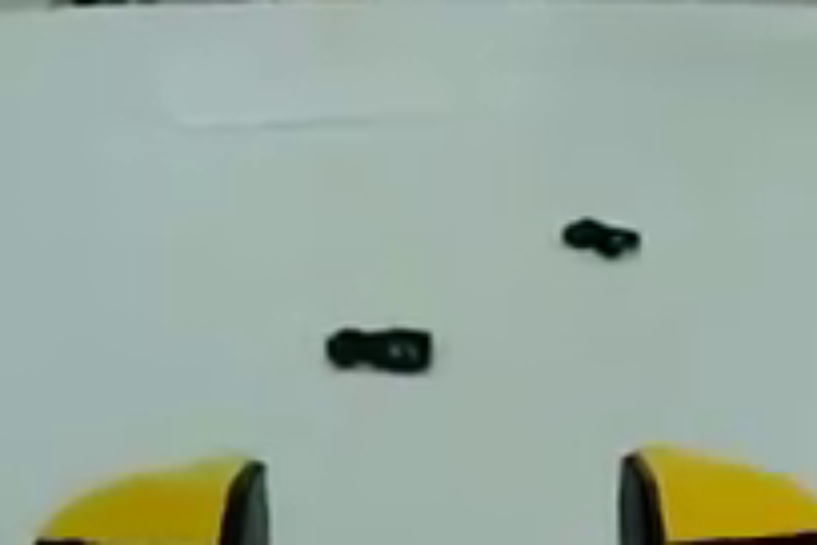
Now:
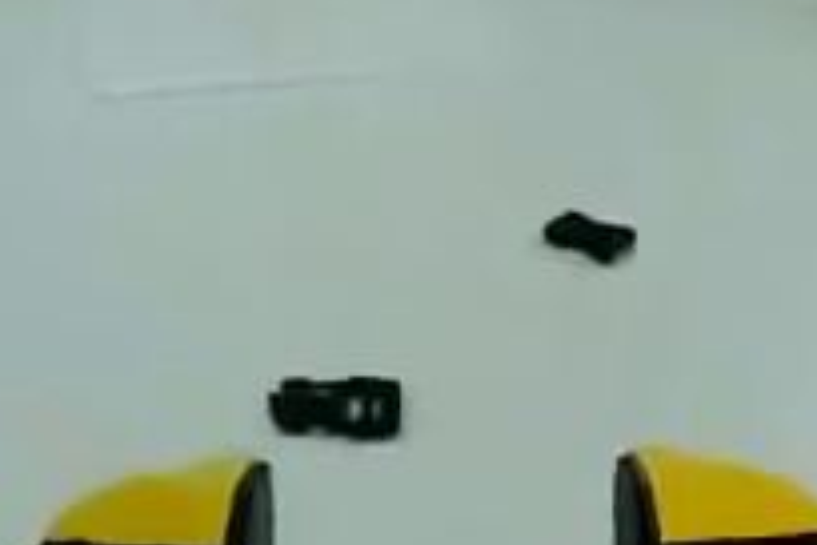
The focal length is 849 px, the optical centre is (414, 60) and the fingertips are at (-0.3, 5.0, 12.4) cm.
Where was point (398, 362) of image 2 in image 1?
[431, 325]
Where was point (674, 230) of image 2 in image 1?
[692, 254]
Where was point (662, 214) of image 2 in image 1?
[675, 238]
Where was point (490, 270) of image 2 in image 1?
[518, 277]
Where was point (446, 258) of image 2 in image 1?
[476, 267]
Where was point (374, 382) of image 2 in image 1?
[409, 332]
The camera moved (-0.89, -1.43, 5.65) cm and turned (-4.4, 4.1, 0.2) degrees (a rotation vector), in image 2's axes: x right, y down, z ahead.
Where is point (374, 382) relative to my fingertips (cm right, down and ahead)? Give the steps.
In image 1: (409, 332)
Lens distortion: significant, but it mostly cancels in the depth
Without the rotation = (409, 332) rotated by (4.4, -4.1, -0.2) degrees = (350, 262)
Disparity in y = 262 − 382 = -120 px
Pixels from centre = 262 − 60 = 202 px
Depth = (focal length × move down − pixels from centre × move ahead) / disparity = (849 × (-1.43) − 202 × 5.65) / (-120) = (-1214.07 − 1141.3) / (-120) = -2355.37 / (-120) = 19.6 cm
Right of the camera ≈ -1.0 cm
Down from the camera ≈ 7.8 cm
From the fingertips = (right, down, depth) − fingertips = (-1.0, 7.8, 19.6) − (-0.3, 5.0, 12.4) = (-0.7, 2.8, 7.2) cm
Would closing now pinch that exact spot? no
